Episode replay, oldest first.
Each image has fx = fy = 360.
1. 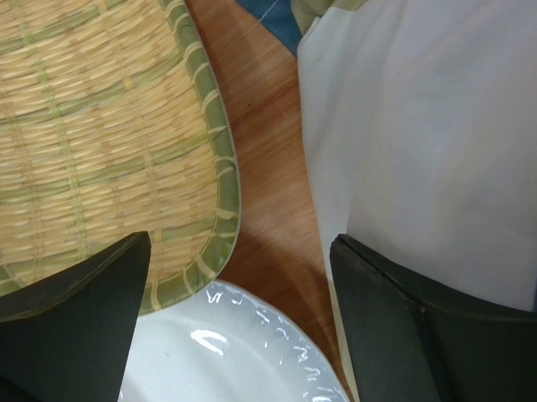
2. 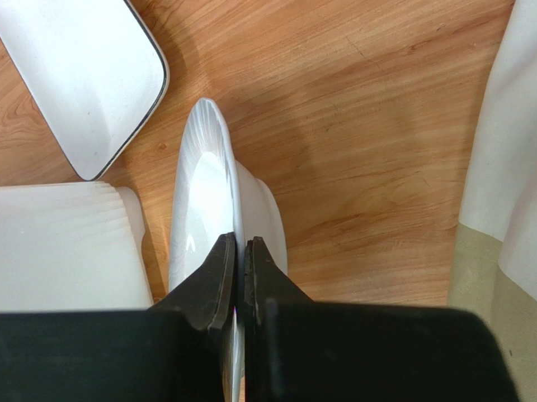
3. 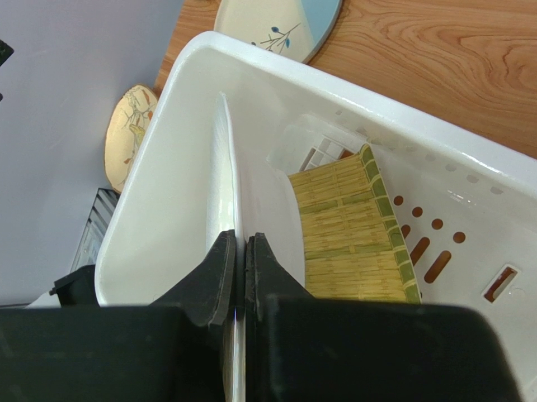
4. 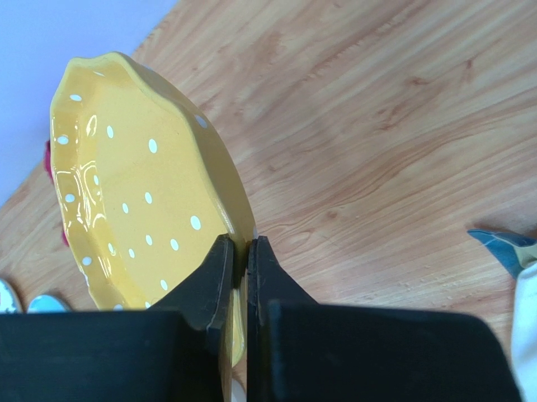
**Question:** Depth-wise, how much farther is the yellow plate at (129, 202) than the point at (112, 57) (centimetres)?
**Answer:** The offset in depth of the yellow plate at (129, 202) relative to the point at (112, 57) is 4.5 centimetres.

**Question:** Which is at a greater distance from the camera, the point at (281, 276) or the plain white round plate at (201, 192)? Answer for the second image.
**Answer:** Seen from the camera, of the point at (281, 276) and the plain white round plate at (201, 192) the further one is the plain white round plate at (201, 192).

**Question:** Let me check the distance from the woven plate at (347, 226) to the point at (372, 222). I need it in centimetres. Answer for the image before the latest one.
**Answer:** The real-world distance between the woven plate at (347, 226) and the point at (372, 222) is approximately 2.5 centimetres.

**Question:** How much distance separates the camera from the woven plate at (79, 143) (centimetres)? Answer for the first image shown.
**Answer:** The woven plate at (79, 143) appears at a camera distance of 21.2 centimetres.

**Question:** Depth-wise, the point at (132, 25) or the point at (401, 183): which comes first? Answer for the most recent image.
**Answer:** Comparing how far the point at (132, 25) and the point at (401, 183) are from the camera, the nearer is the point at (401, 183).

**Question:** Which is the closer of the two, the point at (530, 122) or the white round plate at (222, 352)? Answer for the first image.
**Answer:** For the point at (530, 122) versus the white round plate at (222, 352), closer to the camera is the point at (530, 122).

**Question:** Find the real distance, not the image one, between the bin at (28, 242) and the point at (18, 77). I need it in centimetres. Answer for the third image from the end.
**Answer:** Straight-line distance, the bin at (28, 242) to the point at (18, 77): 27.8 centimetres.

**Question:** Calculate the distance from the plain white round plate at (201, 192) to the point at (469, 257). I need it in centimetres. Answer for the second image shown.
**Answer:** From the plain white round plate at (201, 192) to the point at (469, 257) it is 15.6 centimetres.

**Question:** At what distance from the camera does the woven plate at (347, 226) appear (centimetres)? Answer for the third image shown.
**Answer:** Seen from the camera, the woven plate at (347, 226) lies at a depth of 32.7 centimetres.

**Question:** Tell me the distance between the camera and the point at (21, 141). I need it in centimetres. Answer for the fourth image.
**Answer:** Measured from the camera, the point at (21, 141) is 57.5 centimetres away.

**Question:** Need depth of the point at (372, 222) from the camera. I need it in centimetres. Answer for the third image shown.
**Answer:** The photo places the point at (372, 222) at a depth of 31.0 centimetres.

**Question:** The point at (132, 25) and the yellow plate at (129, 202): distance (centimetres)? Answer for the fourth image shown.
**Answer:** The 3D distance between the point at (132, 25) and the yellow plate at (129, 202) comes to 35.3 centimetres.

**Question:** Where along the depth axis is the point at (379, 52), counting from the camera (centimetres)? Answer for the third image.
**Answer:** Judging by eye, the point at (379, 52) is 37.3 centimetres from the camera.

